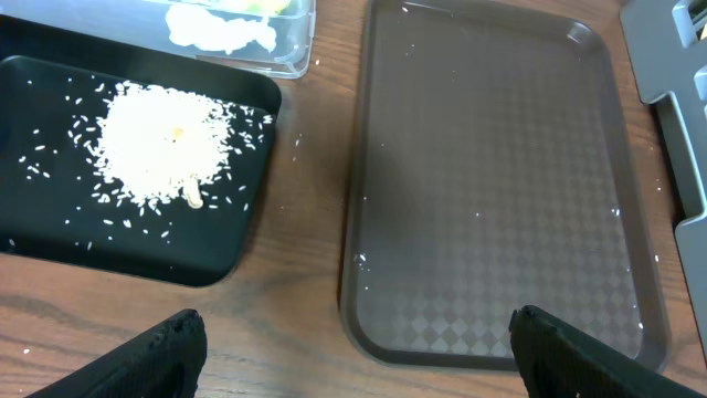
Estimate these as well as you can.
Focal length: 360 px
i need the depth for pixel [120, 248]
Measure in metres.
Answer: The camera is 0.284 m from pixel [120, 248].
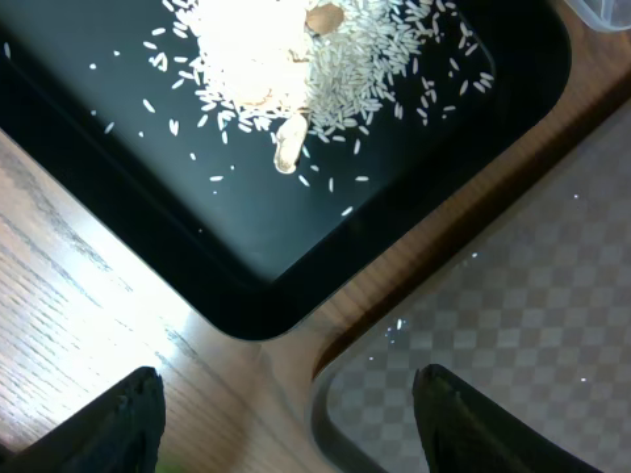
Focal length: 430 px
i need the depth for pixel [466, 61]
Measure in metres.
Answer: The camera is 0.205 m from pixel [466, 61].
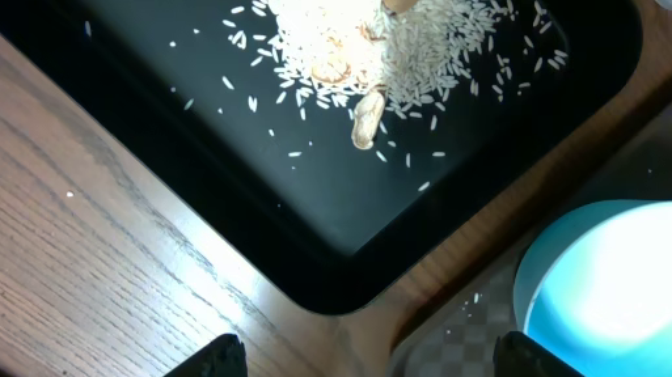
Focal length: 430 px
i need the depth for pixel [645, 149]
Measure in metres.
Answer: The camera is 0.208 m from pixel [645, 149].
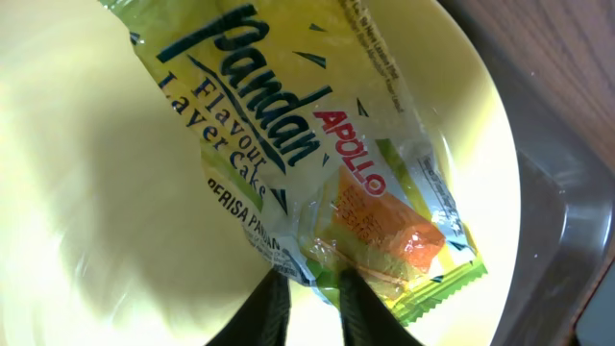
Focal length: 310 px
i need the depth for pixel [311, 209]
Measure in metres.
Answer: The camera is 0.081 m from pixel [311, 209].
